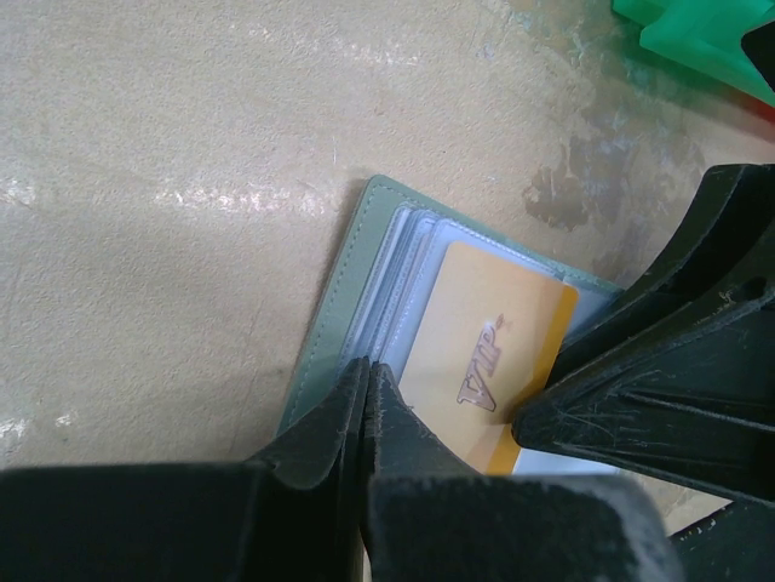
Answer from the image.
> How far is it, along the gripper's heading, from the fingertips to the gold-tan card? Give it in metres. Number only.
0.021
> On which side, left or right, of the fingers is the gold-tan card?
right
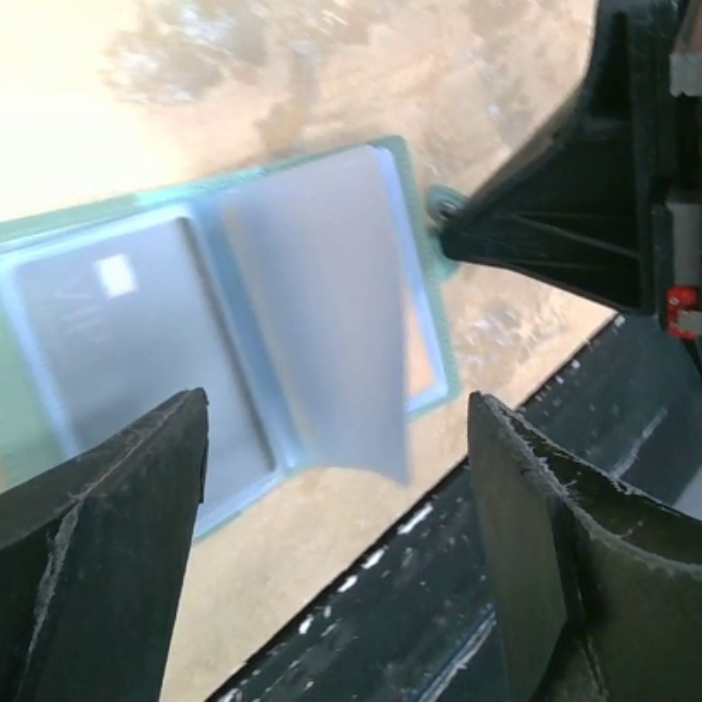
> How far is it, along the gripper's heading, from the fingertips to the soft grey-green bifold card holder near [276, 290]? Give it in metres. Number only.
0.063
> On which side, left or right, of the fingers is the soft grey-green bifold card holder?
left
